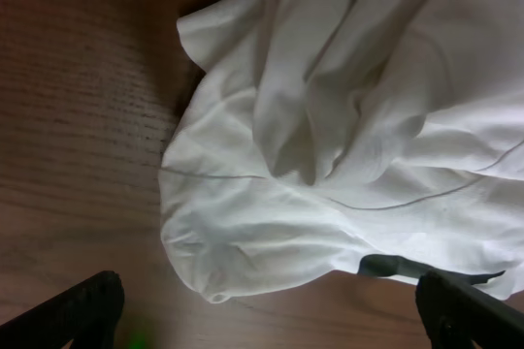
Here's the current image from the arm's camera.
Does reaching the white cloth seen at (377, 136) mean moving the hand left or right?
Answer:
right
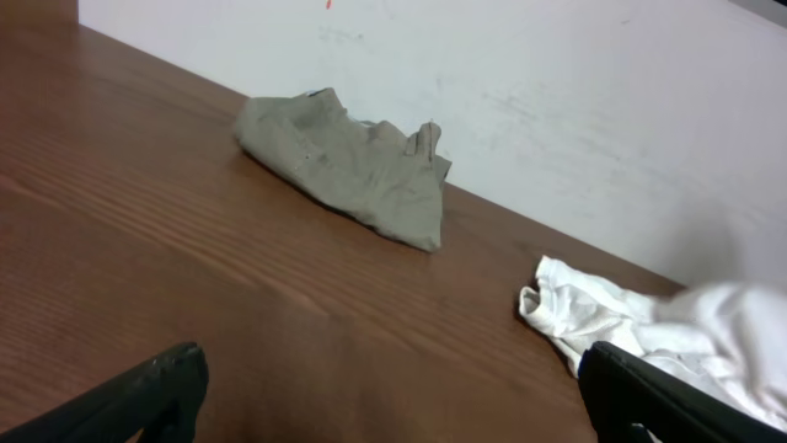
Does reaching the cloth seen at (370, 170) mean moving the hand left or right?
Answer:
left
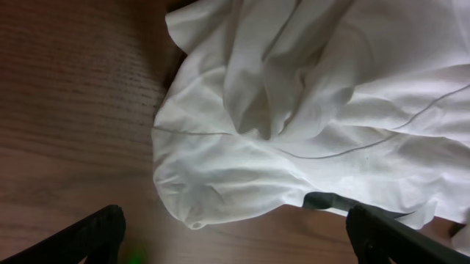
Does reaching the white garment seen at (317, 103) mean moving the hand left or right?
Answer:
right
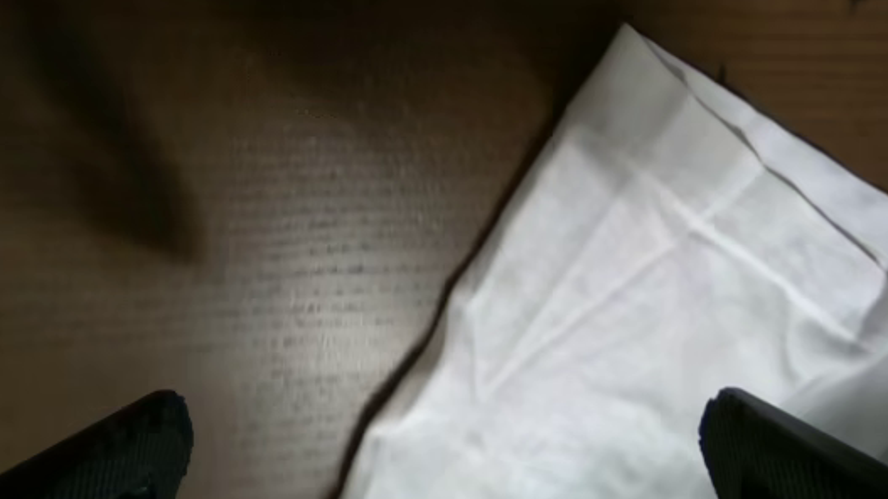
Does reaching the white cloth seen at (698, 265) mean moving the hand left or right?
Answer:
right
